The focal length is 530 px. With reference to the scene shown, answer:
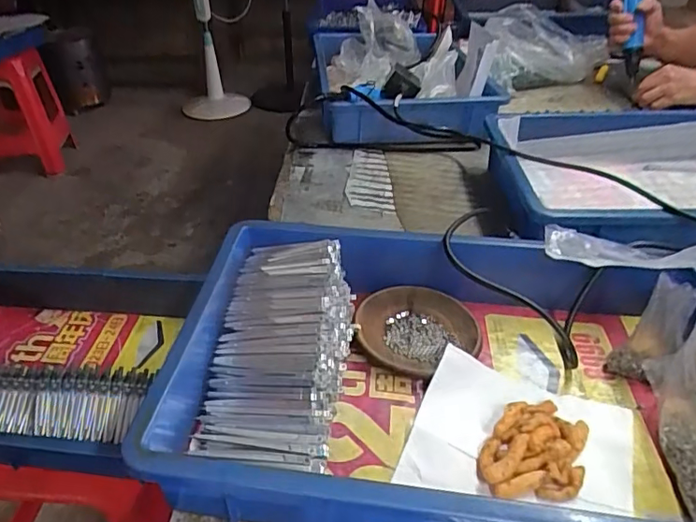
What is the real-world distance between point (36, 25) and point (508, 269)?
5.846 feet

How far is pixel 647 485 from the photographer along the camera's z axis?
0.402 m

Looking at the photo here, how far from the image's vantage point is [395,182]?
77.1 cm

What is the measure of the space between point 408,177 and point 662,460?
47.7 cm

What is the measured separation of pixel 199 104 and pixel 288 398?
2.126 m

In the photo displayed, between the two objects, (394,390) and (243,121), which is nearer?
(394,390)

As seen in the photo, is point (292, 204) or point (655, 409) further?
point (292, 204)

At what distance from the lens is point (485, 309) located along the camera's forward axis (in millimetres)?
547

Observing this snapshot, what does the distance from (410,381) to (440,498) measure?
16.0 centimetres

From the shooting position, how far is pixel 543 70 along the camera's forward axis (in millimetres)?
1086

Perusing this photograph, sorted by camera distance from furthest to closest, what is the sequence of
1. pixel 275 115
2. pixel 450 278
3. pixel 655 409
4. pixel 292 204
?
pixel 275 115
pixel 292 204
pixel 450 278
pixel 655 409

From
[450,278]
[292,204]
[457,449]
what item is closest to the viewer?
[457,449]

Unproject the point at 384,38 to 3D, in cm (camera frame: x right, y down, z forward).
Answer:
(7.5, -46.7, 112.9)

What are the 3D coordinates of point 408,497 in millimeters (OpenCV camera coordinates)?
(33, 134, 310)

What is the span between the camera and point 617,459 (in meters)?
0.412

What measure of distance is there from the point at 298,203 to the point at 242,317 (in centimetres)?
27.9

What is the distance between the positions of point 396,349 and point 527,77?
0.799m

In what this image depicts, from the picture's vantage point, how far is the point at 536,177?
76.7 centimetres

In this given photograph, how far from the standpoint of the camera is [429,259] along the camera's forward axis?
546 millimetres

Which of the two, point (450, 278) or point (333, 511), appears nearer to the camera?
point (333, 511)

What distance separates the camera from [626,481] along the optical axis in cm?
40.2

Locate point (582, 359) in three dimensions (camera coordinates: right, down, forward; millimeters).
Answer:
(206, 87, 500)

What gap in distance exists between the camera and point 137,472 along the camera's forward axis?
1.032ft
